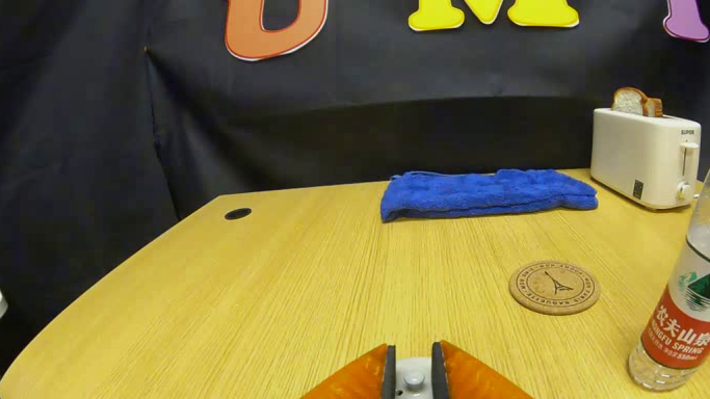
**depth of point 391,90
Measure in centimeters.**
62.6 centimeters

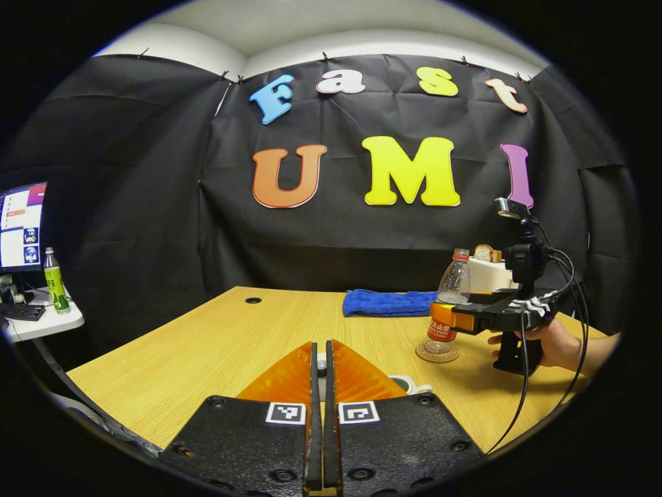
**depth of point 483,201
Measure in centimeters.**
64.7 centimeters

